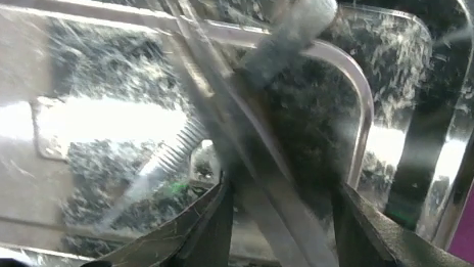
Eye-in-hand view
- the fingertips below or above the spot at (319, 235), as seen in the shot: above
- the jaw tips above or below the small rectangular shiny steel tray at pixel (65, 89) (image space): below
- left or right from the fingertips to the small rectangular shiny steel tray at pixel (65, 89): left
